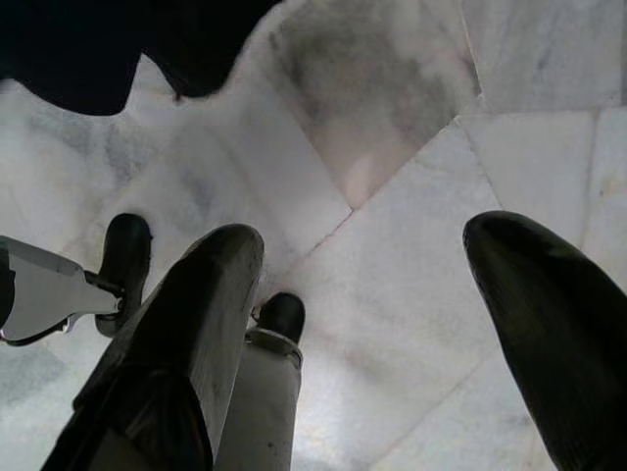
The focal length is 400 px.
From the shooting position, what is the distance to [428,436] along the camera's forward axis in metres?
0.638

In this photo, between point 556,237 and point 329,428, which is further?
point 329,428

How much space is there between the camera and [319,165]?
606mm

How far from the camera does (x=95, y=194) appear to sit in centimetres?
60.0

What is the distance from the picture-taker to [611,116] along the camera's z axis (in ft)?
2.025

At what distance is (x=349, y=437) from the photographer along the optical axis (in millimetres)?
630

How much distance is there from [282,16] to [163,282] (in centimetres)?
61.4

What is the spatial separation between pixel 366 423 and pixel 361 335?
0.145 m

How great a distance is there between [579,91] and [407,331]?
45.6cm

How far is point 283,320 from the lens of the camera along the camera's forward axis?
1.893ft

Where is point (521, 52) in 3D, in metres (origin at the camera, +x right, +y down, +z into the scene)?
(0.318, -0.271, 0.611)

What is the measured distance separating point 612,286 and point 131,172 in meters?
0.632

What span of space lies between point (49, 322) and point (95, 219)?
0.239m

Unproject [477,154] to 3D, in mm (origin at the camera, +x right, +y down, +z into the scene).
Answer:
(251, -114, 612)

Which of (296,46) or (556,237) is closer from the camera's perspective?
(556,237)

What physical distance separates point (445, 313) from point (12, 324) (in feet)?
1.785

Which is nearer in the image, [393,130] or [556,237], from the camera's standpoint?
[556,237]

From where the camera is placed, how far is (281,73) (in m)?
0.598

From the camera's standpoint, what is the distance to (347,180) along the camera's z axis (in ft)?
1.996

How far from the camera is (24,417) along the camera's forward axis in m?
0.611

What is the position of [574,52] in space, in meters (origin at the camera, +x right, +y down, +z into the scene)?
(0.401, -0.272, 0.613)
